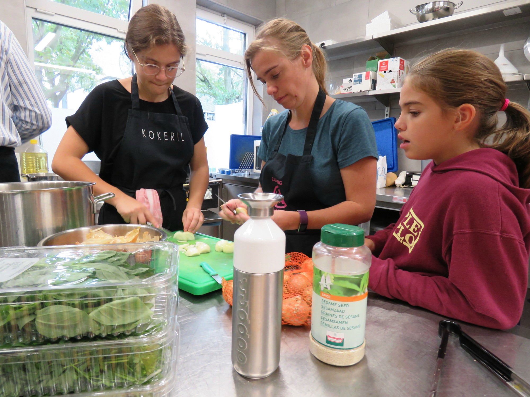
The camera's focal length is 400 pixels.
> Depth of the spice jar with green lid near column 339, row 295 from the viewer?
About 23.1 inches.
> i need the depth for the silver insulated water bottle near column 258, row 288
About 21.5 inches.
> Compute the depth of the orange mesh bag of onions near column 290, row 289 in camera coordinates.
About 31.3 inches.
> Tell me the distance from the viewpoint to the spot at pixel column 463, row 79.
About 34.6 inches.
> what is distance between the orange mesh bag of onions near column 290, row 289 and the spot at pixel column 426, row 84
About 21.9 inches.
